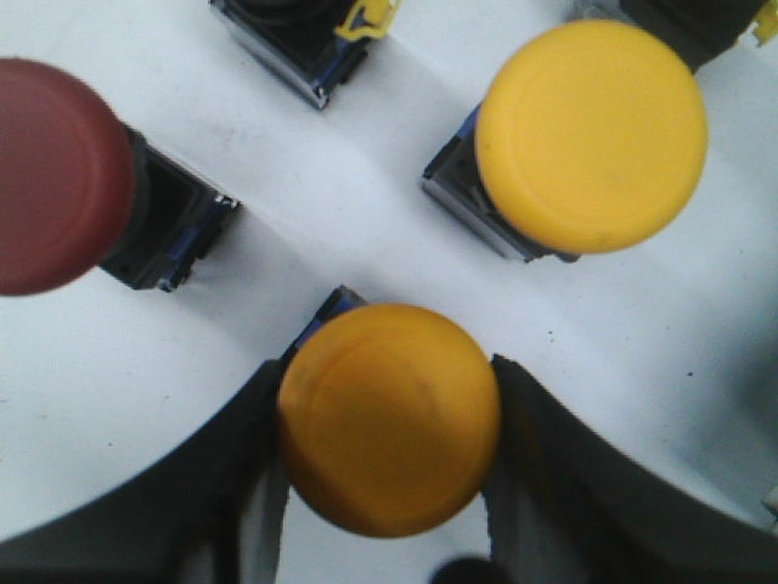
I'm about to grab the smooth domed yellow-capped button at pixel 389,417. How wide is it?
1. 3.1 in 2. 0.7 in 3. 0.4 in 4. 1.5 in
4
